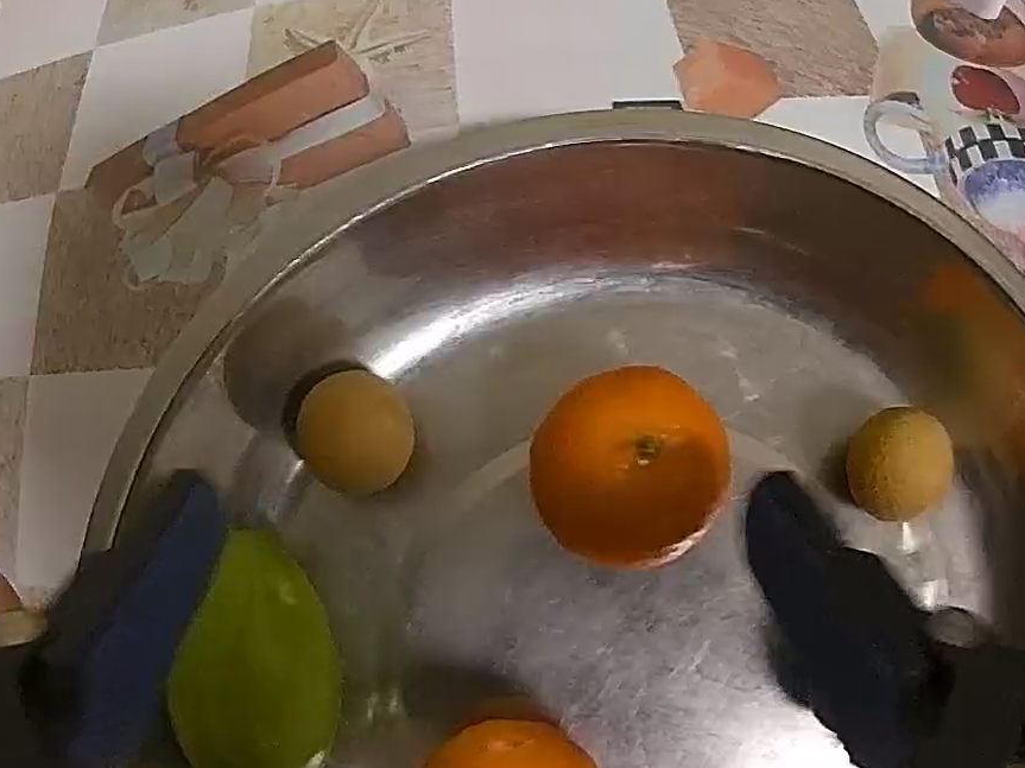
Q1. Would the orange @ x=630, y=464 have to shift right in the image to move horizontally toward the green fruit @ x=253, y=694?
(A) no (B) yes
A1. A

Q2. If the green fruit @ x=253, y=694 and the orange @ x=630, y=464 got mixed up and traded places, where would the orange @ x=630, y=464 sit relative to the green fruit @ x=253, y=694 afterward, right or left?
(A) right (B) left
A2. B

